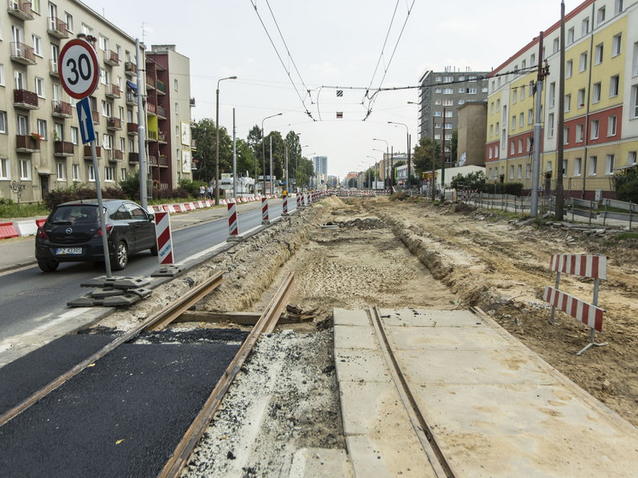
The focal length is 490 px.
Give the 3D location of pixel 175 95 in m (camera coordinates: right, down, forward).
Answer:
(-17.04, -17.10, 58.76)

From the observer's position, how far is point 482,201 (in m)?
35.4

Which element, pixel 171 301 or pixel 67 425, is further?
pixel 171 301

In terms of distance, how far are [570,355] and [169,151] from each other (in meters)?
57.6

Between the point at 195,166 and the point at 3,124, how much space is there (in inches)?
1581

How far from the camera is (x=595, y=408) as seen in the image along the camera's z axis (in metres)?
4.07

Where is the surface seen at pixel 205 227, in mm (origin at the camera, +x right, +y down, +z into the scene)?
(-5114, -520, 22273)

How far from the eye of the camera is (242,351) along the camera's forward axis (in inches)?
205

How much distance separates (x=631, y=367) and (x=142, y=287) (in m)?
6.66

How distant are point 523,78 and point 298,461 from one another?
5369 cm

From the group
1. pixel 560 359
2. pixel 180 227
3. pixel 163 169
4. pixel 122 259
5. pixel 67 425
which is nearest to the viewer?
pixel 67 425

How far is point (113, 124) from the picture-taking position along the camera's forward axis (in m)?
45.1

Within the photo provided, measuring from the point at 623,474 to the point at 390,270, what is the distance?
34.0 ft

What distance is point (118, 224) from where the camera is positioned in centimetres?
1074

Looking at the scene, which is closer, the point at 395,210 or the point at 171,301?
the point at 171,301

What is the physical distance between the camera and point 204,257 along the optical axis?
12.1 meters

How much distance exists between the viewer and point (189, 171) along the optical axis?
209ft

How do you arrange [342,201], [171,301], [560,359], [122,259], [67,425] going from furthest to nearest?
[342,201] > [122,259] > [171,301] > [560,359] > [67,425]

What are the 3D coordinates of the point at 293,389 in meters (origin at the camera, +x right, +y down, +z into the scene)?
(-0.23, 1.35, 4.42)

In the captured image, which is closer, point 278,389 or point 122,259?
point 278,389

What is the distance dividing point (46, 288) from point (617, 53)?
36.3 meters

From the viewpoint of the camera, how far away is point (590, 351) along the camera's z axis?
5.92 metres

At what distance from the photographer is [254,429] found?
12.0ft
